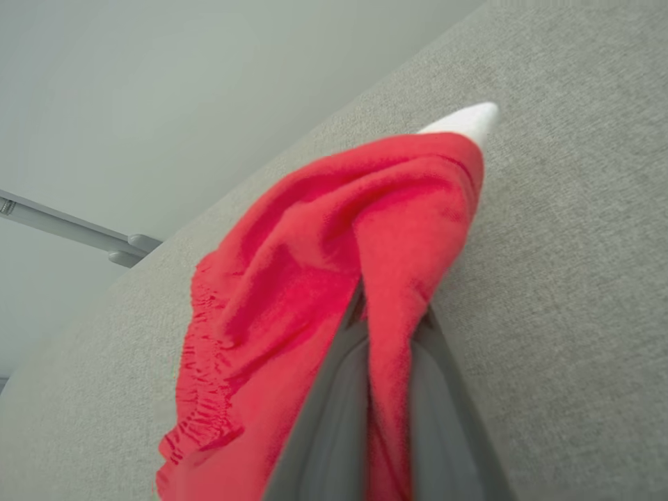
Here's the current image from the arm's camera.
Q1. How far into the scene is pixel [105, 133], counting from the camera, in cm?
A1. 52.2

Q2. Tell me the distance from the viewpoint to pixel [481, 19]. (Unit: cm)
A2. 18.1

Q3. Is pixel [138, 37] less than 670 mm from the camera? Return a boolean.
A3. True

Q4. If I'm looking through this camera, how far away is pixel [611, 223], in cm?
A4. 10.9

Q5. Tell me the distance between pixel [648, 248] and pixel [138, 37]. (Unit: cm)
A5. 52.3

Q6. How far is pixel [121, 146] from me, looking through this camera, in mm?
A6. 545

